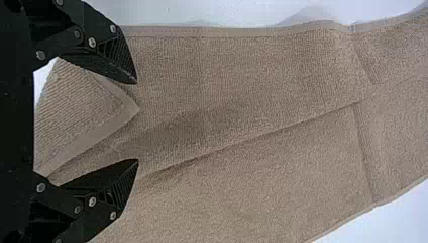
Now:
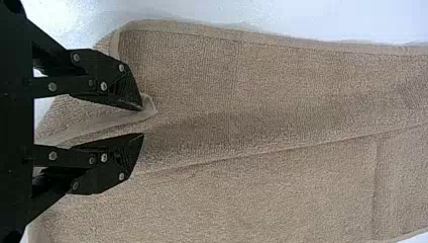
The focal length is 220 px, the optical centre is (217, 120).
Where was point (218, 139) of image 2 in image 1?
[194, 137]
